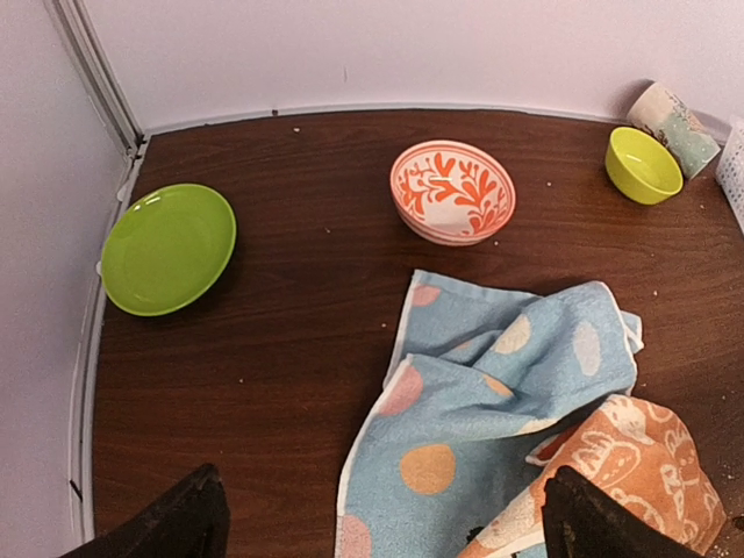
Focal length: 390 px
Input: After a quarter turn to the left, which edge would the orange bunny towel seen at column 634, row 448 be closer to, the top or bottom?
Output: top
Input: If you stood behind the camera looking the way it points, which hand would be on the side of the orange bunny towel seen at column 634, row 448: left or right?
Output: right
